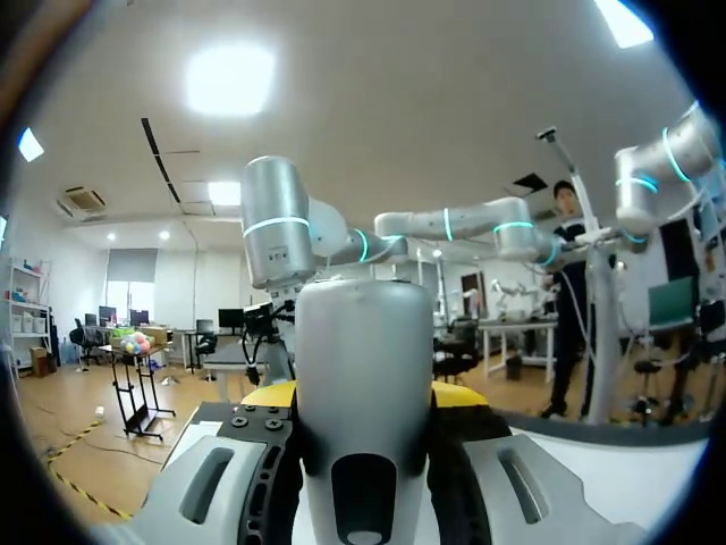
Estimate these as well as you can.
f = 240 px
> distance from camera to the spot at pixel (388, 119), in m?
I'd say 1.801 m.
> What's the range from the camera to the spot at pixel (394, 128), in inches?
Roughly 76.1 in from the viewpoint.
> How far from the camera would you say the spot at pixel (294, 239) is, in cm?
30.0 cm.
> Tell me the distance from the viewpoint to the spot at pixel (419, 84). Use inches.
It's about 54.0 in away.
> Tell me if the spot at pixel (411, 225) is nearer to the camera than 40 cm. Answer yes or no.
no
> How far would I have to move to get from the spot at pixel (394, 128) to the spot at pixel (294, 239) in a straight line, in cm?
I'd say 216.3 cm.
